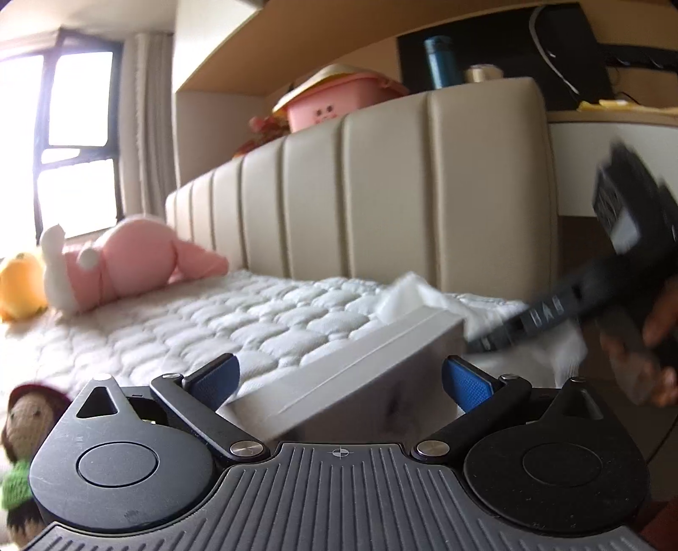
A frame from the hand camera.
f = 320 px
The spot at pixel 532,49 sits 62.6 centimetres from the camera.
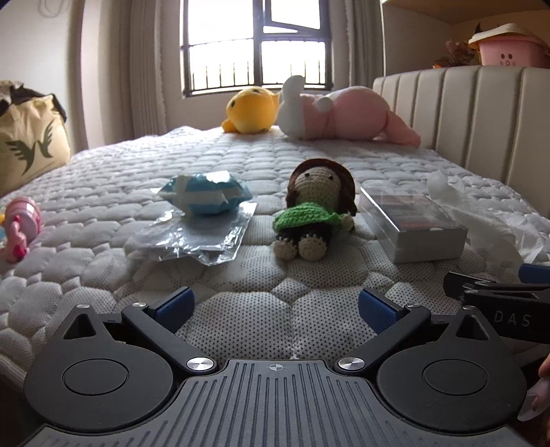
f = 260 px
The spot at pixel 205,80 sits 205.2 centimetres from the camera.
